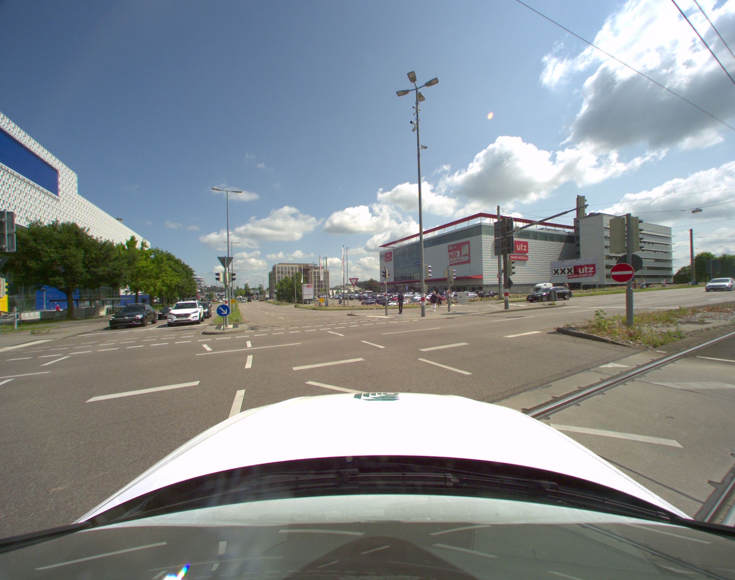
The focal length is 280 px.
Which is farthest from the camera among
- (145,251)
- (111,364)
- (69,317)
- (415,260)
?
(145,251)

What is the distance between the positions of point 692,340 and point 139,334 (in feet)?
69.8

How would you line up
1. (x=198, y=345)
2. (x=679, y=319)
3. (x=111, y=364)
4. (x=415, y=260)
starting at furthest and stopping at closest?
(x=415, y=260)
(x=679, y=319)
(x=198, y=345)
(x=111, y=364)

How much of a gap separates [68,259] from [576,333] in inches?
1730

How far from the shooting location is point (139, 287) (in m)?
50.0

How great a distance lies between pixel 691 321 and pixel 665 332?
4.87 metres

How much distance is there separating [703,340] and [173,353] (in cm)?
1415

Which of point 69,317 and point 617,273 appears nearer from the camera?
point 617,273

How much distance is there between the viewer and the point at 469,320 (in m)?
13.0

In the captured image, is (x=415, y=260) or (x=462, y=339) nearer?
(x=462, y=339)

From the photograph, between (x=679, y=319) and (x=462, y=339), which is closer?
(x=462, y=339)

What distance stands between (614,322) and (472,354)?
620 cm

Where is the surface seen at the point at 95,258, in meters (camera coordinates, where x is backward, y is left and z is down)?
(-29.41, 29.58, -3.11)

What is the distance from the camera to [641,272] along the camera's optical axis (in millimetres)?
8146

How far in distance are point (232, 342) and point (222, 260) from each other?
7878 mm

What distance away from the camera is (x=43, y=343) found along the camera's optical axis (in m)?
13.6

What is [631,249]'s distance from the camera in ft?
28.1

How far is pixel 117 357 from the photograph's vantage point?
8.13 metres

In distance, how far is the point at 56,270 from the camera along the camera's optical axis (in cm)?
2738

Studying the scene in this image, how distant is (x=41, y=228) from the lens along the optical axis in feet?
96.8

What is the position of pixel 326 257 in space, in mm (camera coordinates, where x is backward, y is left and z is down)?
(-55024, 9284, -6051)

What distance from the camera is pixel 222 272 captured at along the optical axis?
15.9 meters

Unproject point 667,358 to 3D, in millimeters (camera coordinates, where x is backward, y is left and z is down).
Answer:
(-5179, -5551, 1313)
